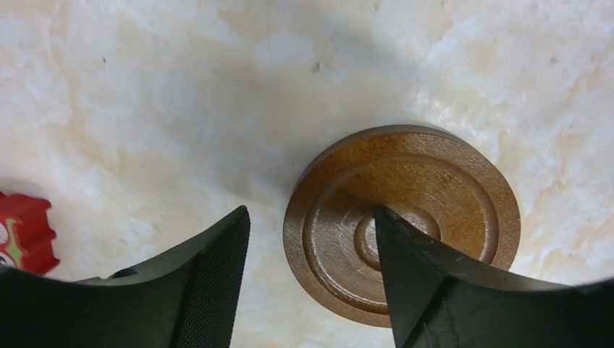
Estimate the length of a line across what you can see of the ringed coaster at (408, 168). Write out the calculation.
True size ~ 10.8 cm
Opposite edges: (291, 269), (496, 169)
Size in pixels = sqrt((496 - 291)**2 + (269 - 169)**2) = 228 px
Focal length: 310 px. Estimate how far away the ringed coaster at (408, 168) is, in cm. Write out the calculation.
Distance from the camera = focal length * true size / size in pixels = 310 * 10.8 / 228 = 14.7 cm
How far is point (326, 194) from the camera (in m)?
0.145
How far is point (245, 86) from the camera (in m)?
0.139
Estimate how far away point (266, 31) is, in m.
0.128
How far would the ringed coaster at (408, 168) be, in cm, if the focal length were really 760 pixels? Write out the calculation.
Distance from the camera = focal length * true size / size in pixels = 760 * 10.8 / 228 = 36.0 cm
